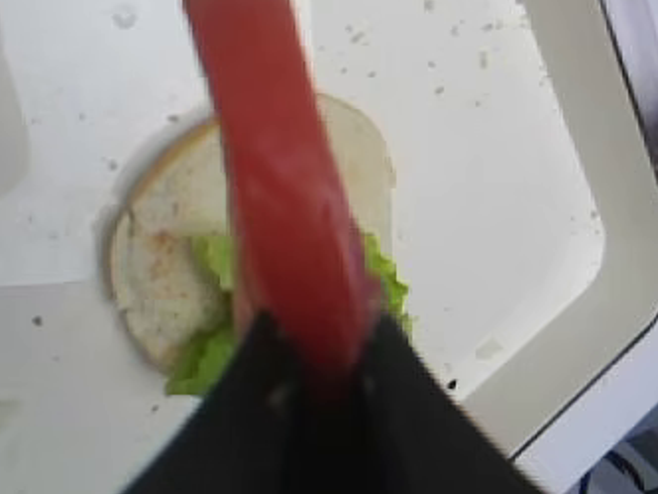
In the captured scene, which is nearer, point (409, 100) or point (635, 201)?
point (409, 100)

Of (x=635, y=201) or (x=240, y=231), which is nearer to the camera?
(x=240, y=231)

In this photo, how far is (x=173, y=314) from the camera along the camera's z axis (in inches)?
10.18

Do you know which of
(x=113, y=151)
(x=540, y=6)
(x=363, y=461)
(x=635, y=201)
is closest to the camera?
(x=363, y=461)

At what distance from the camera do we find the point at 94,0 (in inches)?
9.29

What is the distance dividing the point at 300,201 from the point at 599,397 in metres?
0.301

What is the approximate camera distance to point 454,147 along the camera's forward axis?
1.004ft

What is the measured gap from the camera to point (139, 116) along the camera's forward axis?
0.820 ft

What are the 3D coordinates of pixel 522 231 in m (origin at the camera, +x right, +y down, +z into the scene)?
(0.065, -0.006, 0.331)

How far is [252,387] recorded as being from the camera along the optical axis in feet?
0.319

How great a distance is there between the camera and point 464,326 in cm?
32.9

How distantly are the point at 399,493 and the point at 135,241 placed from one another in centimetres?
18.1

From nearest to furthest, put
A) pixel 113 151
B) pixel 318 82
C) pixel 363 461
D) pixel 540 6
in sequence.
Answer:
pixel 363 461 < pixel 113 151 < pixel 318 82 < pixel 540 6

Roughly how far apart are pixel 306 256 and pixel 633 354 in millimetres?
305

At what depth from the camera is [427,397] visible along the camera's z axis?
0.096m

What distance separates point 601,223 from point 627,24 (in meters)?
0.080

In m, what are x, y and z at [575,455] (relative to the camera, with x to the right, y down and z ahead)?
(0.093, 0.078, 0.377)

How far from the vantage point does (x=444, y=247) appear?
1.033 ft

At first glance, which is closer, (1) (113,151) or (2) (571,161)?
(1) (113,151)

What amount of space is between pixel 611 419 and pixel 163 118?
0.223m

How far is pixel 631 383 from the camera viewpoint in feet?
1.259

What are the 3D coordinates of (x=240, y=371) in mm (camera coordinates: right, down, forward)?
(-9, 13, 101)
